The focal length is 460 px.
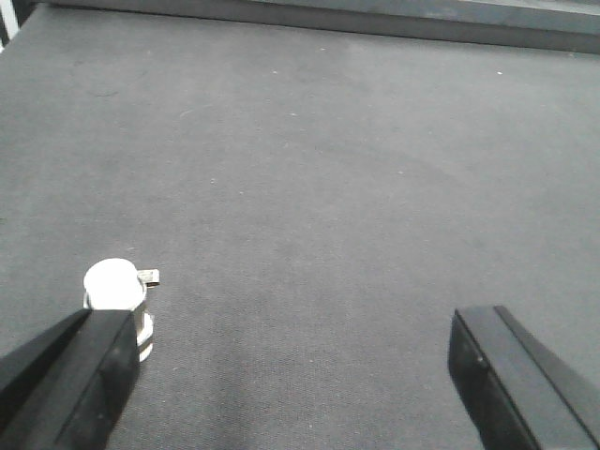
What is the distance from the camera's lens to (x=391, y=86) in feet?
2.43

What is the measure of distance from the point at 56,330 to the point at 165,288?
1.108 ft

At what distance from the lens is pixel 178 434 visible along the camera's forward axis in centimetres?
33.7

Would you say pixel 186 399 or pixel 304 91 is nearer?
pixel 186 399

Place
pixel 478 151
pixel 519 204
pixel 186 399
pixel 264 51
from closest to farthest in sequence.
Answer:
pixel 186 399 → pixel 519 204 → pixel 478 151 → pixel 264 51

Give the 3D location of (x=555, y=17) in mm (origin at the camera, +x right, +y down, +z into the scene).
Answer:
(495, -349, 869)

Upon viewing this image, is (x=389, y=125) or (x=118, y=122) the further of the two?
(x=389, y=125)

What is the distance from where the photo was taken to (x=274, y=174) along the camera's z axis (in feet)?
1.82

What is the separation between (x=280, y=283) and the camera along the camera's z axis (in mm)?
442

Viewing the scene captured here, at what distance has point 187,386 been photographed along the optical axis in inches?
14.26

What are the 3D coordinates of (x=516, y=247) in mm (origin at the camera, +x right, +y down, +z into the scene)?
(250, 48, 515)

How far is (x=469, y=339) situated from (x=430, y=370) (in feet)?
1.09

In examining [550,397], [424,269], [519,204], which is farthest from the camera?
[519,204]

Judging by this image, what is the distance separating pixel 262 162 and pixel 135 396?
0.998 feet

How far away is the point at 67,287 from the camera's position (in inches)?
16.34

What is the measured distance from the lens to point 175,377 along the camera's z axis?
0.37 m

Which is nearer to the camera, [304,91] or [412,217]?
[412,217]

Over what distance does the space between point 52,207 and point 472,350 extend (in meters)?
0.48

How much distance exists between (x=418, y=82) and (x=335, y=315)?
1.593 feet

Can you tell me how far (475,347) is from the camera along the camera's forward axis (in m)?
0.09

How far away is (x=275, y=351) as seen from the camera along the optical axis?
1.285 feet

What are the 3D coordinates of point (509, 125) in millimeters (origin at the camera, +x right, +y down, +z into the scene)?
(331, -119, 702)

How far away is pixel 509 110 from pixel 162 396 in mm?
652
